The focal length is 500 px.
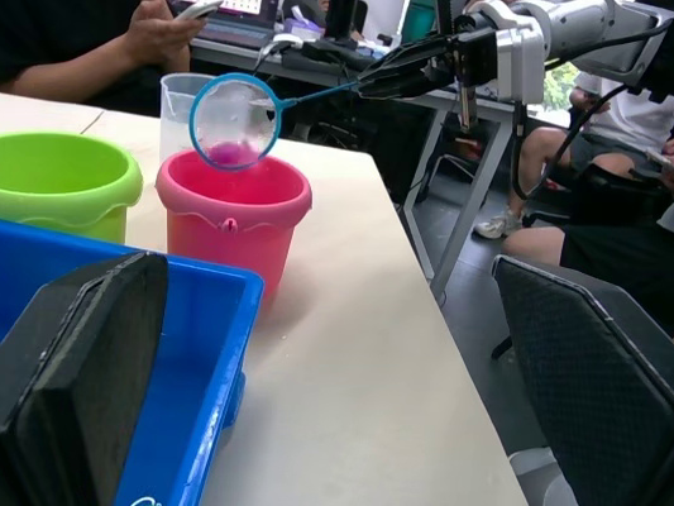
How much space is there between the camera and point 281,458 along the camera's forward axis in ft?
0.922

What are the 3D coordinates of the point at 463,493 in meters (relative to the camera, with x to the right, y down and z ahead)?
(0.072, 0.139, 0.290)

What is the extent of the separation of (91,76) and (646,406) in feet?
3.434

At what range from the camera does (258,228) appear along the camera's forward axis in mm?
330

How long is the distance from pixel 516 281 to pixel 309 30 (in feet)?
4.837

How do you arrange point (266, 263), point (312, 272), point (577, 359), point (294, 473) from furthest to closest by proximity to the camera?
point (312, 272)
point (266, 263)
point (294, 473)
point (577, 359)

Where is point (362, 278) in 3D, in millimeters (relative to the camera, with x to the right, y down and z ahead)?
(22, 24, 462)

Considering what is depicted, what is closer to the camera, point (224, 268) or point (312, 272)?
point (224, 268)

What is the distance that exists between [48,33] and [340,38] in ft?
2.534

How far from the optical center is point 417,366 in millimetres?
379

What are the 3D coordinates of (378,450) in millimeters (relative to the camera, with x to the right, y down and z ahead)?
(25, 120, 302)

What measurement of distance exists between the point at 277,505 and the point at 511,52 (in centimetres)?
34.8

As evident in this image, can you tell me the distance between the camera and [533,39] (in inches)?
14.69

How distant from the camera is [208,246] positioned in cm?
33.5

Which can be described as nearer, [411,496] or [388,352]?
[411,496]

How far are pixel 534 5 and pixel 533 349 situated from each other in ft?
1.327

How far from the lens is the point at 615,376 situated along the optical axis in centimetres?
6.7

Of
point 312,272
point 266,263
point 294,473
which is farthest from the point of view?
point 312,272

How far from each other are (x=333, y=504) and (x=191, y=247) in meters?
0.186

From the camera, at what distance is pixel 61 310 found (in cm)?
6.6

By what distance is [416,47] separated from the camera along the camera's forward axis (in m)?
0.417

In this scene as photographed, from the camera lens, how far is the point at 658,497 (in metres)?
0.063

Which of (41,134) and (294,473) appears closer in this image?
(294,473)
